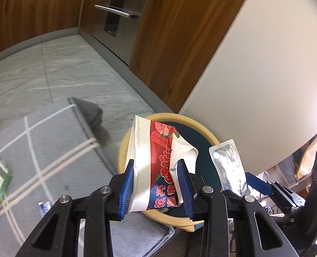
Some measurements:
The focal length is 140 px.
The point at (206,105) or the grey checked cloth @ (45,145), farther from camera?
the point at (206,105)
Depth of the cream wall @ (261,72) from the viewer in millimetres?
222 mm
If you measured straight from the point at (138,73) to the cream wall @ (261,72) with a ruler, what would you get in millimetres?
574 mm
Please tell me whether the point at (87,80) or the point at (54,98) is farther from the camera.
the point at (87,80)
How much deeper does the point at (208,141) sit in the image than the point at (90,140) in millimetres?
83 mm
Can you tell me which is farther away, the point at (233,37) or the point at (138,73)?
the point at (138,73)
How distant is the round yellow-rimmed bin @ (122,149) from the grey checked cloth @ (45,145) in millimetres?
175 mm
